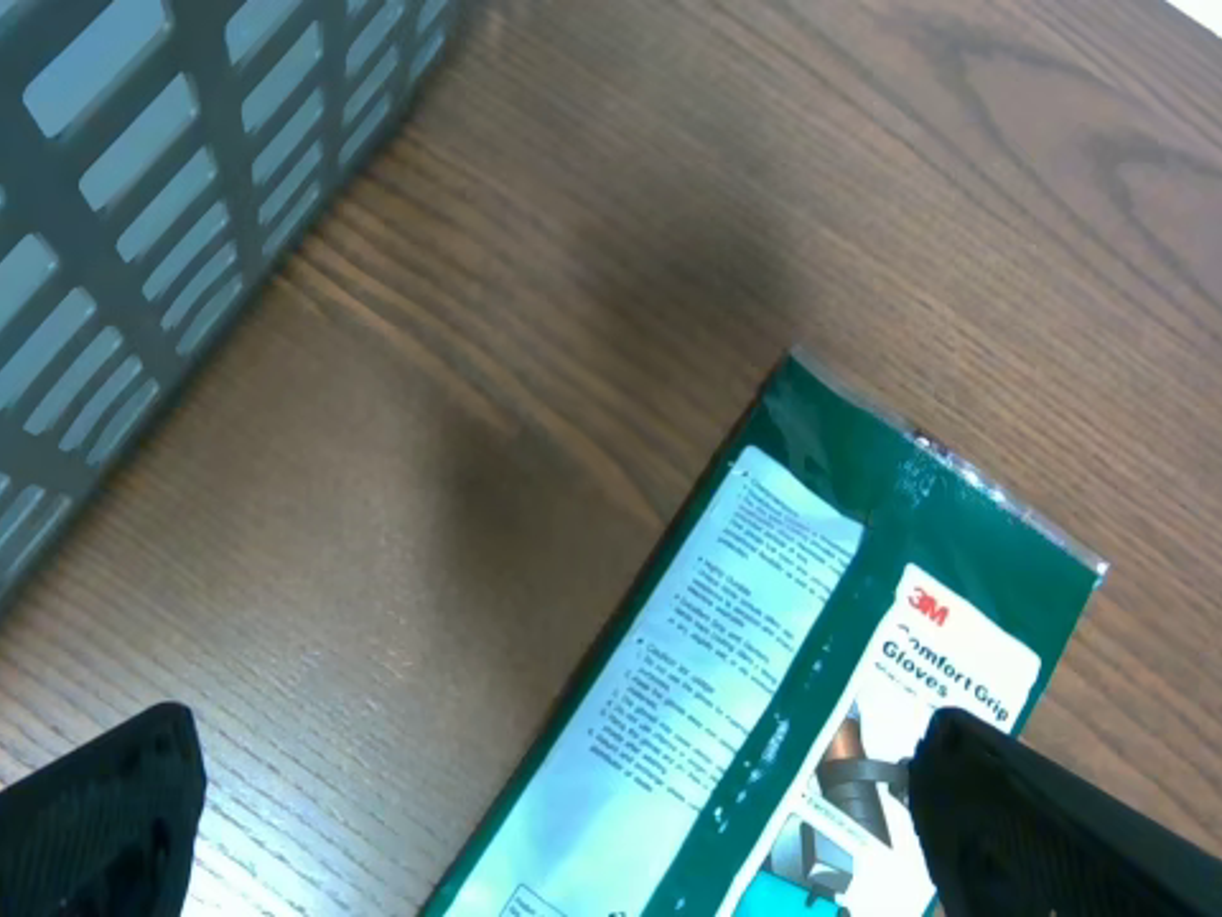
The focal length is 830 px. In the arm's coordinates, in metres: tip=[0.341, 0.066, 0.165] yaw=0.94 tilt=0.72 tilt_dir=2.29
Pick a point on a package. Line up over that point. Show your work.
Package: at (861, 594)
Spot straight below the gripper: (442, 699)
Gap right in the image ≈ 0.139 m
Gap up in the image ≈ 0.035 m
Image right, in the arm's axes = (cos(yaw), sin(yaw)) = (cos(0.94), sin(0.94)) = (0.590, 0.808)
Image up, in the arm's axes = (-sin(yaw), cos(yaw)) = (-0.808, 0.590)
Move = gap right · image right + gap up · image up = 0.139 · (0.590, 0.808) + 0.035 · (-0.808, 0.590) = (0.054, 0.133) m
Target = tip + move = (0.341, 0.066) + (0.054, 0.133) = (0.395, 0.199) m
Length of the move = √(0.054² + 0.133²) = 0.144 m
Lined up before the move (within 0.02 m)? 0.144 ≥ 0.02, so no
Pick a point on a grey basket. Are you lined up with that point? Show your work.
Grey basket: at (34, 169)
Spot straight below the gripper: (442, 699)
Gap right in the image ≈ -0.072 m
Gap up in the image ≈ 0.078 m
Image right, in the arm's axes = (cos(yaw), sin(yaw)) = (cos(0.94), sin(0.94)) = (0.590, 0.808)
Image up, in the arm's axes = (-sin(yaw), cos(yaw)) = (-0.808, 0.590)
Move = gap right · image right + gap up · image up = -0.072 · (0.590, 0.808) + 0.078 · (-0.808, 0.590) = (-0.106, -0.012) m
Target = tip + move = (0.341, 0.066) + (-0.106, -0.012) = (0.235, 0.054) m
Length of the move = √((-0.106)² + (-0.012)²) = 0.107 m
Lined up (within 0.02 m)? 0.107 ≥ 0.02, so no
